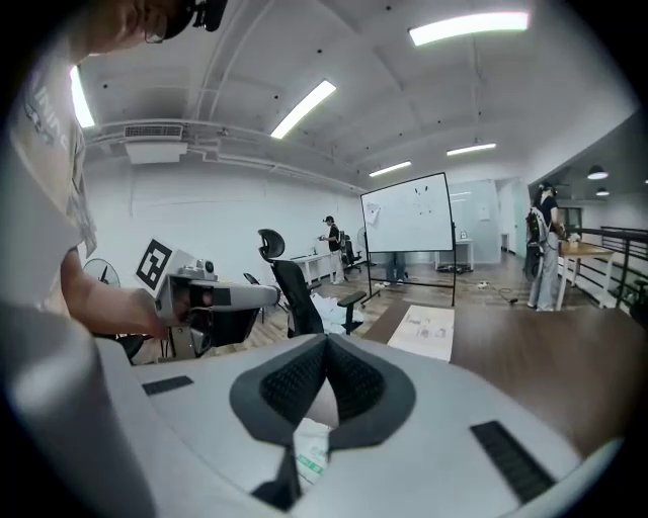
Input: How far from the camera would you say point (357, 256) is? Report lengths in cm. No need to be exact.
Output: About 477 cm.
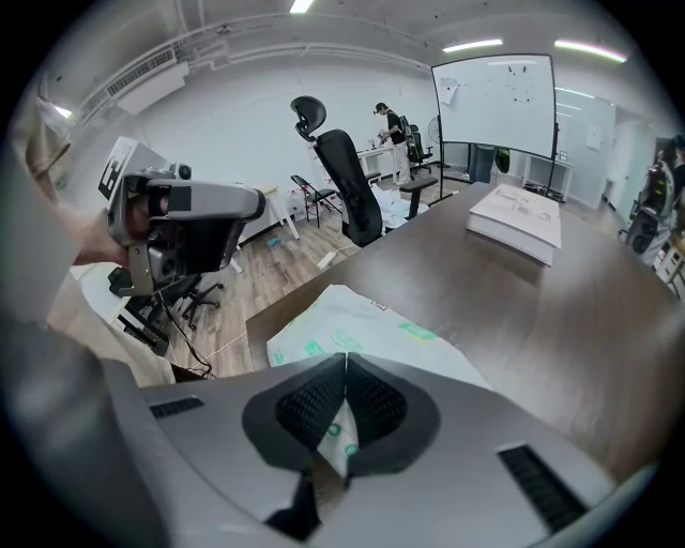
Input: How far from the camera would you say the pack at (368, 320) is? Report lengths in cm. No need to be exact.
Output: About 15 cm.
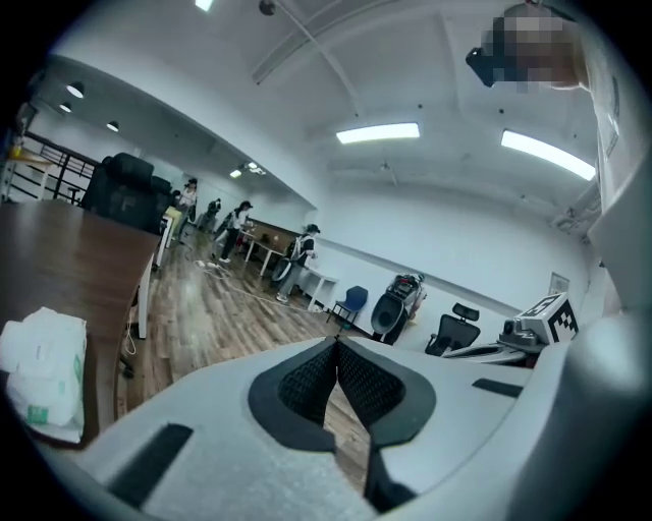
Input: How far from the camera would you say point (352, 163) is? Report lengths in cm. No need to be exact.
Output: About 314 cm.
